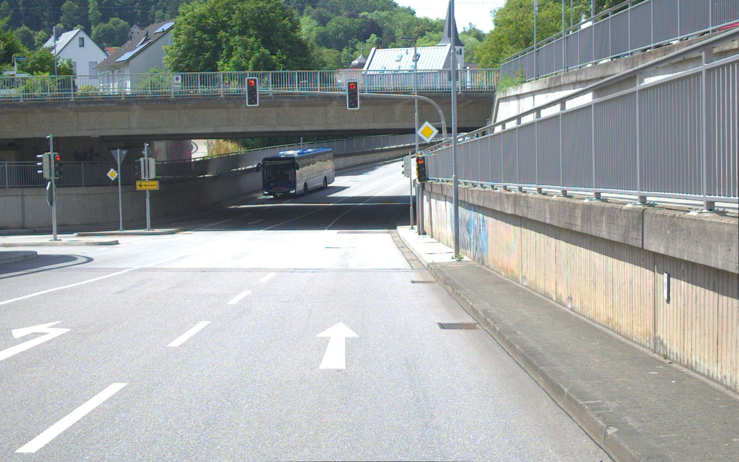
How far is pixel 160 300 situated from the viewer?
66.3 ft

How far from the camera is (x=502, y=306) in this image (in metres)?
17.5

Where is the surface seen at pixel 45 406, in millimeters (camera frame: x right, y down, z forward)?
(-2372, 1320, 9727)

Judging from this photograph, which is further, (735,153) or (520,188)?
(520,188)

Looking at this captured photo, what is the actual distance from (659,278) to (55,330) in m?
7.41

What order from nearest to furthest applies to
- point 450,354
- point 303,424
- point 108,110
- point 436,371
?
point 303,424, point 436,371, point 450,354, point 108,110

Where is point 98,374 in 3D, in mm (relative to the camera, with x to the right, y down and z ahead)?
(-2375, 1302, 11673)

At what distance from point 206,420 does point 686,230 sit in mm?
3989

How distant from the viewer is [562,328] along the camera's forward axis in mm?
14377

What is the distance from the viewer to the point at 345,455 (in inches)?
316

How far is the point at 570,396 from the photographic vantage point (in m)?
9.85

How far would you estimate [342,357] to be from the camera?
43.0 feet

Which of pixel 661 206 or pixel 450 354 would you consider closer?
pixel 661 206

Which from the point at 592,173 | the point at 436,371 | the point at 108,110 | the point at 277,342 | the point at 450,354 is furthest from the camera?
the point at 108,110

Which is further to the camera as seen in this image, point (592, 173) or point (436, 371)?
point (592, 173)

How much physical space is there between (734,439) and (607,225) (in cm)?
636

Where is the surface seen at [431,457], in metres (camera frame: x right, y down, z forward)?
(0.39, 1.39, 7.98)

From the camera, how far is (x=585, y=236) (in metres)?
16.1

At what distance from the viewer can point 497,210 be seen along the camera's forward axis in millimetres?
27311

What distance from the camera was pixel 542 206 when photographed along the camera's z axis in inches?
750

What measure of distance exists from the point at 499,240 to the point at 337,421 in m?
18.5

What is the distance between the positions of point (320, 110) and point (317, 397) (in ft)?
191

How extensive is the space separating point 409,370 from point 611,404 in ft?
10.4
